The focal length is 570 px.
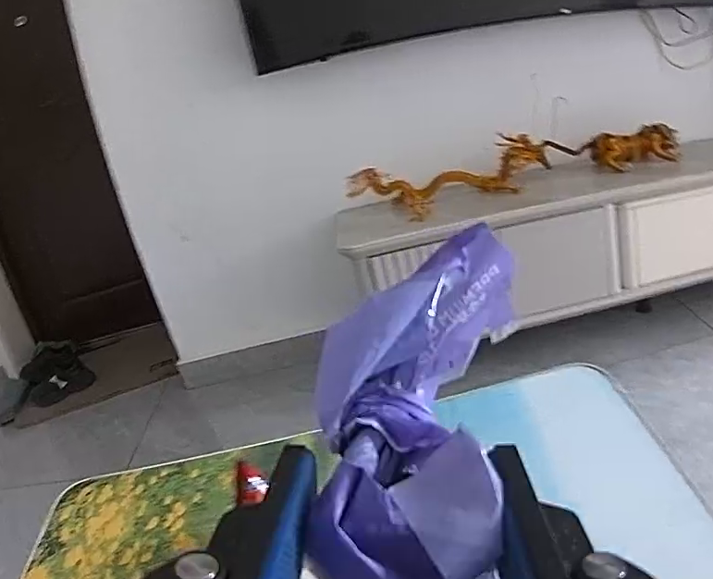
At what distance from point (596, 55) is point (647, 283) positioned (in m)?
0.63

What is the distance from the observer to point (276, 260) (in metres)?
1.56

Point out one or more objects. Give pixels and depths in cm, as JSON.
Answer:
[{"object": "crumpled purple plastic bag", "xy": [410, 502], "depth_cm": 10.2}]

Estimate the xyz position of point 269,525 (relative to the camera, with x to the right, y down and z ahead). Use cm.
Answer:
(-1.5, 4.0, 9.1)

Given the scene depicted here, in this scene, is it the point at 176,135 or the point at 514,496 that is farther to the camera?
the point at 176,135

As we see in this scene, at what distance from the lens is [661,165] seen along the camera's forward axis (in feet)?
4.20

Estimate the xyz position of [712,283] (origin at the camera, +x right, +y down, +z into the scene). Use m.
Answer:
(1.068, -0.027, 1.473)

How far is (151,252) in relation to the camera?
156.8cm

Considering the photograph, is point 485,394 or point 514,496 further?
point 485,394

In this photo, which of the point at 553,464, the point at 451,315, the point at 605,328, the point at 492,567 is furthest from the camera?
the point at 605,328

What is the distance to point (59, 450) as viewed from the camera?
155.6 centimetres

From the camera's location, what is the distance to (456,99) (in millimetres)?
1372

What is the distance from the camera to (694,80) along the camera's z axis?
4.476 ft

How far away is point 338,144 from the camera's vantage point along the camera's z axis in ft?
4.67

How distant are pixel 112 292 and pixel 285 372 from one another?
1.05 meters

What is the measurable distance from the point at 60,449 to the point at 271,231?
0.96m

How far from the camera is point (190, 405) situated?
5.317ft

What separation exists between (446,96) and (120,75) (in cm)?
87.2
